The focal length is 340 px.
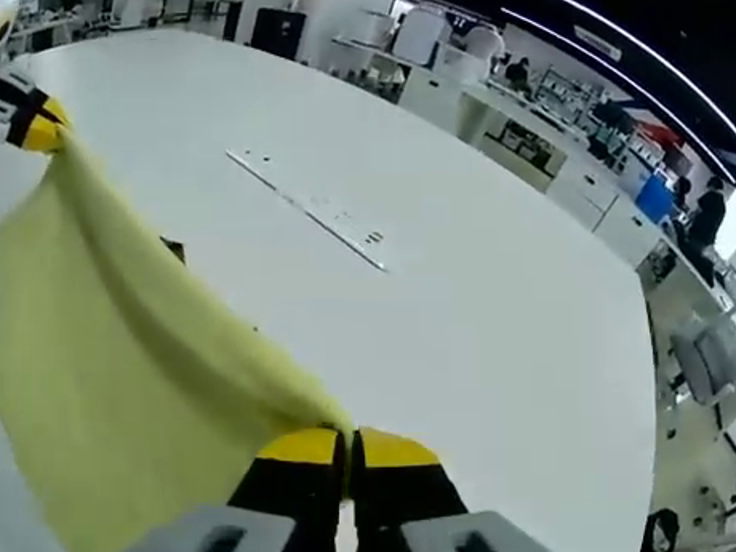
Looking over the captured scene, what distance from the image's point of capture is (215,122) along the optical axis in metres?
0.489

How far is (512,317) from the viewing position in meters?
0.376

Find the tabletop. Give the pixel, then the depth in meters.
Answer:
(487, 324), 0.353 meters

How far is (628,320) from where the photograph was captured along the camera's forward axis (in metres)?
0.486

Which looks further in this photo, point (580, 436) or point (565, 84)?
point (565, 84)

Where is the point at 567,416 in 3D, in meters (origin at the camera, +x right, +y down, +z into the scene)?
(0.215, 0.149, 0.293)

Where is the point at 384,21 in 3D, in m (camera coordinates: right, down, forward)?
(0.166, -1.907, 2.013)

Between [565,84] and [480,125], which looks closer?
[480,125]

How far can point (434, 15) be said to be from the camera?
175.2 cm

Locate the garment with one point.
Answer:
(119, 356)

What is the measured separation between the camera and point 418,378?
0.908 feet

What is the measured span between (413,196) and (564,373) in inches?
12.84

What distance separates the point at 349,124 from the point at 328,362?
54.0cm

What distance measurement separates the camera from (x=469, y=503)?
0.676 ft

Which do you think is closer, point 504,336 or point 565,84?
point 504,336

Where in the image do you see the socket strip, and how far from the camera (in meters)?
[303,205], 0.394 meters

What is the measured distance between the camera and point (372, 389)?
255 mm

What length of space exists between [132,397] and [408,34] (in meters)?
2.517

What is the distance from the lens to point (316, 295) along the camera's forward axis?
30.5 centimetres

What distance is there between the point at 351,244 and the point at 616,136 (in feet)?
19.131
